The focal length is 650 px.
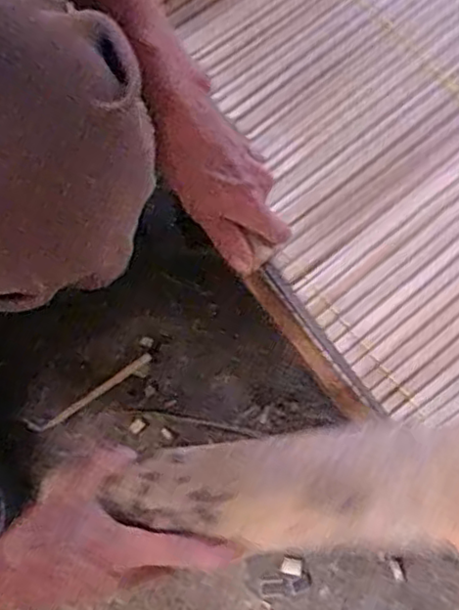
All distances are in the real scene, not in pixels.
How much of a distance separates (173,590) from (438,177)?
427mm

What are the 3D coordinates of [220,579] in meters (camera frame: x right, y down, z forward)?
(-0.007, 0.229, 0.555)

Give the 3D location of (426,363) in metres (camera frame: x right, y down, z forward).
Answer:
(0.166, 0.049, 0.544)

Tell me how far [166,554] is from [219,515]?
0.045 m

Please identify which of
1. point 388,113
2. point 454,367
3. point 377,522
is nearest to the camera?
point 377,522

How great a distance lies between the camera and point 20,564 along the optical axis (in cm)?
42.1

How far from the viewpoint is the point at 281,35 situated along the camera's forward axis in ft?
2.057

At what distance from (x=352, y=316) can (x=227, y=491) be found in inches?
7.66

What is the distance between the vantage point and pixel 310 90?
0.611 meters

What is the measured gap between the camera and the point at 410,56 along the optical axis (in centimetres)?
60.8

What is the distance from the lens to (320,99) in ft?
1.996

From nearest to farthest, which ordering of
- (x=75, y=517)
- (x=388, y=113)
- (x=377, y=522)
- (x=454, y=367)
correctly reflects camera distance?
(x=377, y=522) < (x=75, y=517) < (x=454, y=367) < (x=388, y=113)

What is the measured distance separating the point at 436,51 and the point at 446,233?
0.593 ft

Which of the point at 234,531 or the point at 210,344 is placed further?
the point at 210,344

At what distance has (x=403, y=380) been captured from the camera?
1.772 ft

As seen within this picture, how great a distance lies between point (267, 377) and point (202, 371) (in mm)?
60

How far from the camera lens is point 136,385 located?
600 millimetres

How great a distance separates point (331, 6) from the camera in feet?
2.065

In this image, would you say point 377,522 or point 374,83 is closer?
point 377,522

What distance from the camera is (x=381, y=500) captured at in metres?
0.401

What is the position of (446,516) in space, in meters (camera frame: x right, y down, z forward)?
(0.135, 0.132, 0.403)

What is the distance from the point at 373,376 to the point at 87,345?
25.9 cm

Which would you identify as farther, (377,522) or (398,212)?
(398,212)
